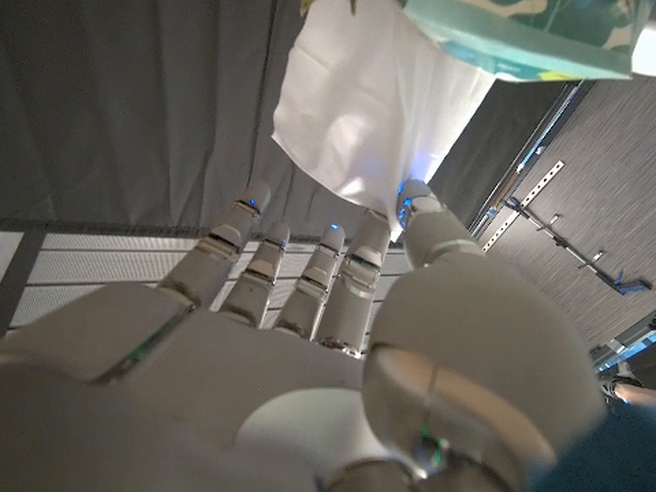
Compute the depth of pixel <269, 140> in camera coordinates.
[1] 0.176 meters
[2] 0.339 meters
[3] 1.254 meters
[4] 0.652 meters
[4]
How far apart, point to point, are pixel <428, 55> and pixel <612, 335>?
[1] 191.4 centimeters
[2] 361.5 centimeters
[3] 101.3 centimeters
[1]
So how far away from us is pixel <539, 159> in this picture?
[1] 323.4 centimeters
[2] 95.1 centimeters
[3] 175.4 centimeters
[3]
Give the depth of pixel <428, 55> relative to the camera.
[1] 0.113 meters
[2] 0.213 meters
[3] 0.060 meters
[1]
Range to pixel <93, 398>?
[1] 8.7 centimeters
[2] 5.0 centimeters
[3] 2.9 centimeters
[2]
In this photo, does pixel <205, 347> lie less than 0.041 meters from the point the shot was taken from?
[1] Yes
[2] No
[2]
